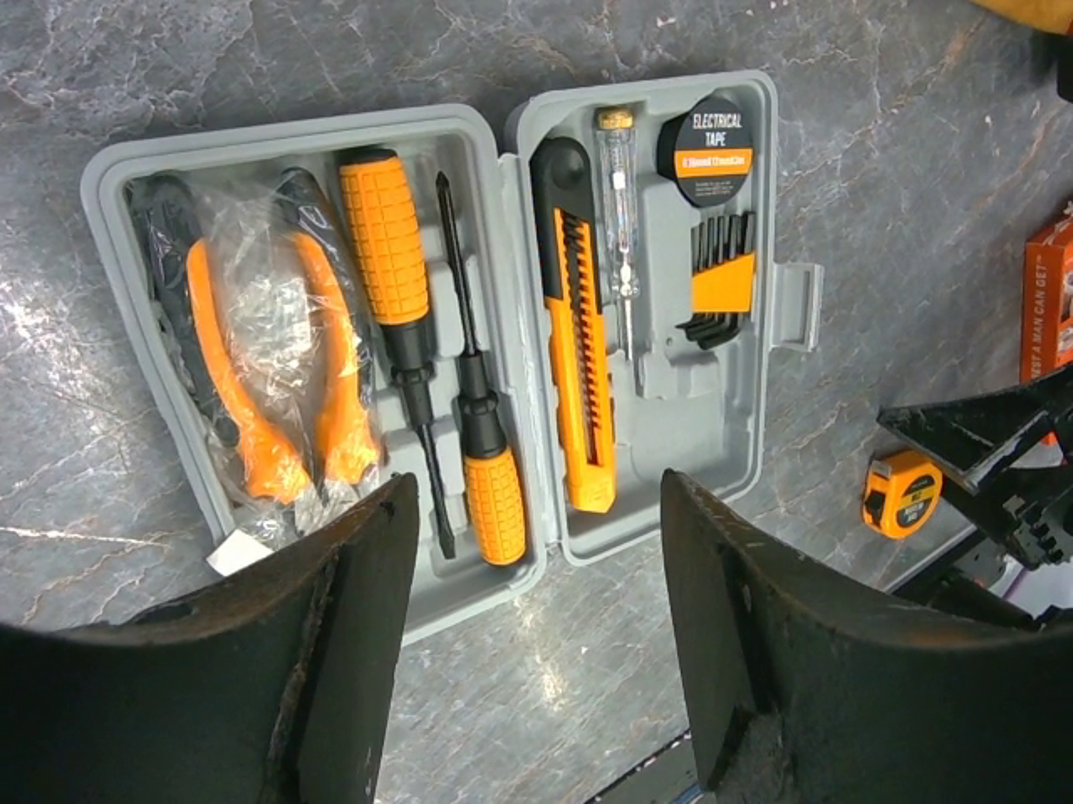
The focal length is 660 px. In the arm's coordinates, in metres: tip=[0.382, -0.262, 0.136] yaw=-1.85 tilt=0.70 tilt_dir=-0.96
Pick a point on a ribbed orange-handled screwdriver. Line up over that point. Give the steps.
Ribbed orange-handled screwdriver: pixel (493, 489)
Where the gripper would land: (404, 373)
Offset right in the image ≈ 0.033 m
Offset up in the image ≈ -0.053 m
Image right, in the arm's axes = (cos(yaw), sin(yaw)) = (cos(-1.85), sin(-1.85)) = (-0.276, -0.961)
Image up, in the arm's axes = (-sin(yaw), cos(yaw)) = (0.961, -0.276)
Move = offset right * image right + offset up * image up = 0.033 * (-0.276, -0.961) + (-0.053) * (0.961, -0.276) = (-0.060, -0.017) m
New position = tip + move = (0.382, -0.262) + (-0.060, -0.017) = (0.322, -0.279) m
Distance to move = sqrt((-0.060)^2 + (-0.017)^2) = 0.062 m
Lined up before the move (within 0.02 m)? 0.062 >= 0.02, so no
